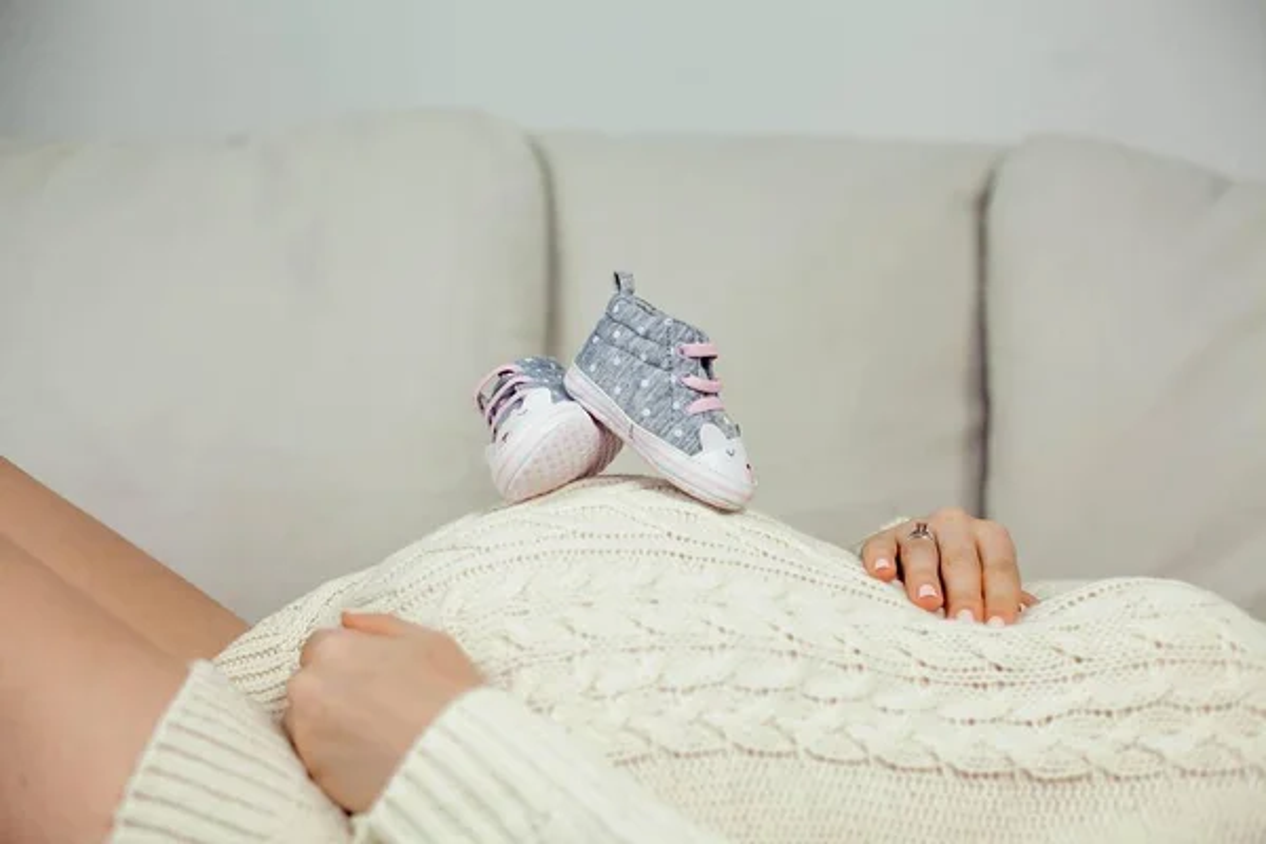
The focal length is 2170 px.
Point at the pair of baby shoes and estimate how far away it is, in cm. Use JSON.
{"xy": [617, 410], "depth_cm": 110.7}
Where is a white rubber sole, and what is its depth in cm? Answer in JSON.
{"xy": [657, 448], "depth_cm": 109.6}
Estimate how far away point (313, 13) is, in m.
1.55
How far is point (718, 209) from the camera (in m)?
1.37
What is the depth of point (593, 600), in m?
1.01
